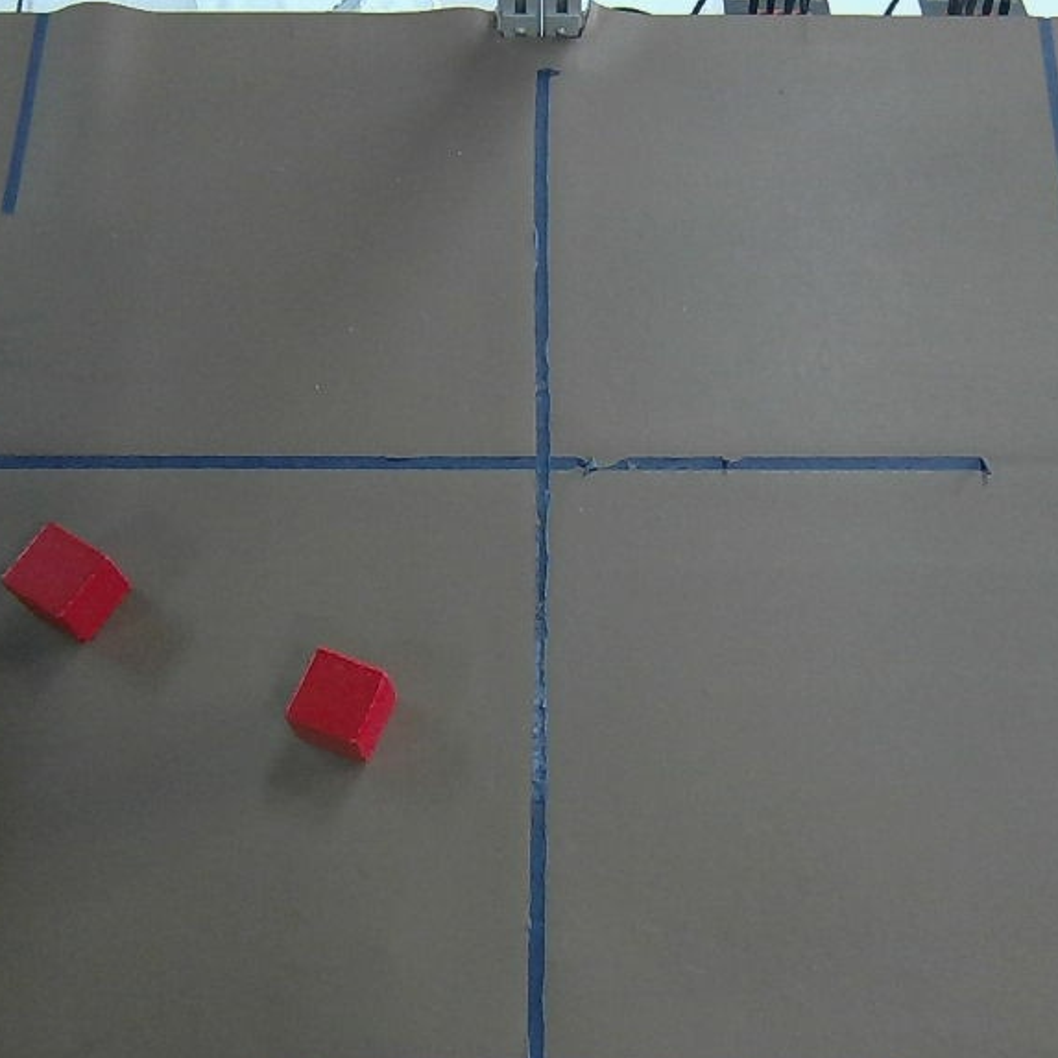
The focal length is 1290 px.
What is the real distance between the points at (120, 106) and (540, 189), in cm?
33.5
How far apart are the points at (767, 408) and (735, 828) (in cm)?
30.0
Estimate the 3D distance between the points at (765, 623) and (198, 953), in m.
0.414
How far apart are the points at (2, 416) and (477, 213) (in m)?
0.372
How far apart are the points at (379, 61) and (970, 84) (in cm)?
46.8
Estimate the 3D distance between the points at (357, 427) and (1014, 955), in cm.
55.2
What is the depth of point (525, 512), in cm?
88.5
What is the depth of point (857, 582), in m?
0.864
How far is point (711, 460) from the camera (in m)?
0.901
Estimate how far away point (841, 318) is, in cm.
94.0
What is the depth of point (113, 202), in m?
0.971
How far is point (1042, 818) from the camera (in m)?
0.814
